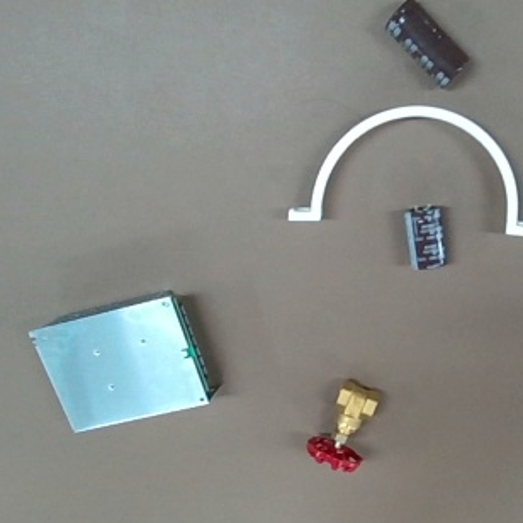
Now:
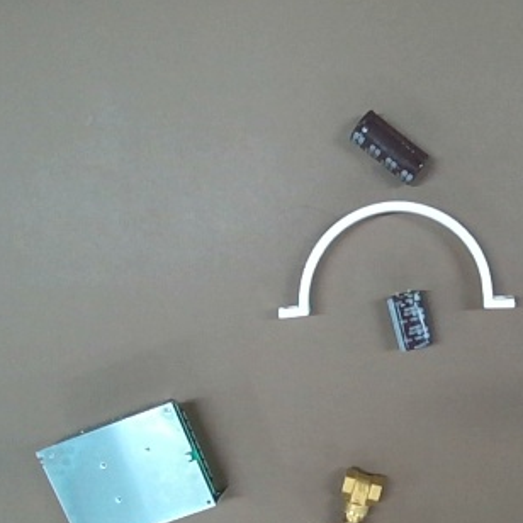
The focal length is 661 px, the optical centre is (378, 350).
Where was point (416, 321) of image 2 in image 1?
[433, 240]
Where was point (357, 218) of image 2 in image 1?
[383, 120]
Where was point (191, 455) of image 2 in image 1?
[187, 352]
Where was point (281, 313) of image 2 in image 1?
[291, 214]
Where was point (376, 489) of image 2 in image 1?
[371, 404]
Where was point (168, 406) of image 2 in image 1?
[167, 300]
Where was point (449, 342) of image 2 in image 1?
[464, 264]
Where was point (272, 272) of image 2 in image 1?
[285, 169]
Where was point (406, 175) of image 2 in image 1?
[442, 78]
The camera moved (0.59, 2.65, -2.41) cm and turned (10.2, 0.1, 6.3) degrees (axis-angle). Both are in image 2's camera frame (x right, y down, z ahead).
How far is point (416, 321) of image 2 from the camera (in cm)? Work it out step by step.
Match in image 1: (433, 240)
Lens distortion: small
Without the rotation = (433, 240) rotated by (-10.2, -0.1, -6.3) degrees = (425, 353)
Parallax in y = 353 − 321 = 32 px
Pixels from centre = 353 − 350 = 3 px
Depth = (focal length × move down − pixels from centre × move ahead) / parallax = (661 × 2.65 − 3 × (-2.41)) / 32 = (1751.65 − (-7.23)) / 32 = 1758.88 / 32 = 55.0 cm
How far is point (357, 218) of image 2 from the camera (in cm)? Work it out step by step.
Match in image 1: (383, 120)
Lens distortion: small
Without the rotation = (383, 120) rotated by (-10.2, -0.1, -6.3) degrees = (364, 246)
Parallax in y = 246 − 218 = 28 px
Pixels from centre = 246 − 350 = -104 px
Depth = (focal length × move down − pixels from centre × move ahead) / parallax = (661 × 2.65 − (-104) × (-2.41)) / 28 = (1751.65 − 250.64) / 28 = 1501.01 / 28 = 53.6 cm
